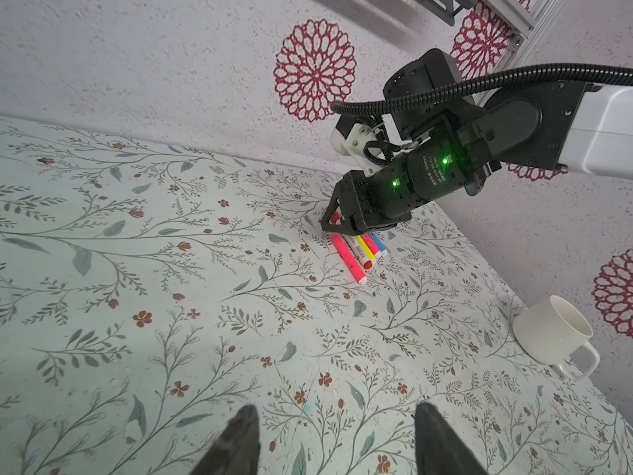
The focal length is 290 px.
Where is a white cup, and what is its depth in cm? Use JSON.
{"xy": [551, 329], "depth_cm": 49.0}
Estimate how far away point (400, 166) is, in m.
0.31
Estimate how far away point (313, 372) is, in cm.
32.6
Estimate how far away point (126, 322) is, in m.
0.28
